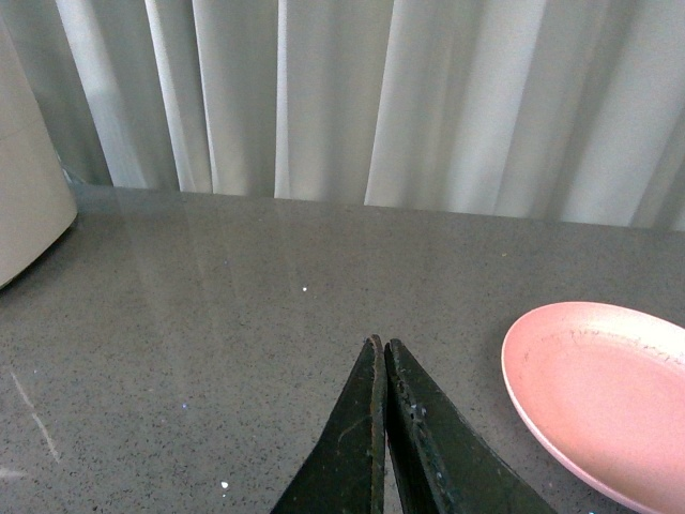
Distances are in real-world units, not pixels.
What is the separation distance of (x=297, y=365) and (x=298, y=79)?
40.1 centimetres

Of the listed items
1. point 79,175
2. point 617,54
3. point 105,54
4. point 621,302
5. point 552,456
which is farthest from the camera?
point 79,175

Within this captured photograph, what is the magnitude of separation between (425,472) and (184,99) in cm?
69.3

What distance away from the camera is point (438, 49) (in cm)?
56.9

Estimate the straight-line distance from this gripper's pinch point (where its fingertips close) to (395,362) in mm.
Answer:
14

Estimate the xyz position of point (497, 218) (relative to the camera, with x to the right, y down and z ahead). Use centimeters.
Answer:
(24.7, -7.0, 67.7)

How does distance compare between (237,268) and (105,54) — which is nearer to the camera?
(237,268)

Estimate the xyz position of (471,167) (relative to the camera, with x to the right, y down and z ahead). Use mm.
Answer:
(197, -145, 647)

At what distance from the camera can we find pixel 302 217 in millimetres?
677

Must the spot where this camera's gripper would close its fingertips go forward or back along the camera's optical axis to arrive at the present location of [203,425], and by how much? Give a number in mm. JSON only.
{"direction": "forward", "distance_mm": 253}

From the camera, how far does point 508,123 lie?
0.593m

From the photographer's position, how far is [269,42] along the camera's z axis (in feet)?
2.011

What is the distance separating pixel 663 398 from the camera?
0.377m

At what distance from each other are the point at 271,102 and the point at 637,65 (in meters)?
0.504

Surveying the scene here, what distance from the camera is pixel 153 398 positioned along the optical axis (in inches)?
14.89

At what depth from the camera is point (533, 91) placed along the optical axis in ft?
1.871

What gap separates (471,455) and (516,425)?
33.6 centimetres

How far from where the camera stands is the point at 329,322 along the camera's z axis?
18.32 inches

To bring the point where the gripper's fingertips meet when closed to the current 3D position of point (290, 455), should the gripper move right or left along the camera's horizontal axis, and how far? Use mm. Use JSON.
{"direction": "left", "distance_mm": 49}

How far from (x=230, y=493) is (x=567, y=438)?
26.7 centimetres

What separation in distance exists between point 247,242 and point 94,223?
0.257 m

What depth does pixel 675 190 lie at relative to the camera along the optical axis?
0.634 meters

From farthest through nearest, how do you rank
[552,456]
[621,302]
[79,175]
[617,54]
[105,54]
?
[79,175], [105,54], [617,54], [621,302], [552,456]

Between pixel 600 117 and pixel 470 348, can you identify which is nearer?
pixel 470 348

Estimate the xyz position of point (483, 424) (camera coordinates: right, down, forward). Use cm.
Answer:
(11.9, 13.5, 35.7)

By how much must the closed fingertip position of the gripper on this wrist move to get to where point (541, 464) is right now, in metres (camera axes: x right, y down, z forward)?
(0.145, 0.134, 0.225)

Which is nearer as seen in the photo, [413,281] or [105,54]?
[413,281]
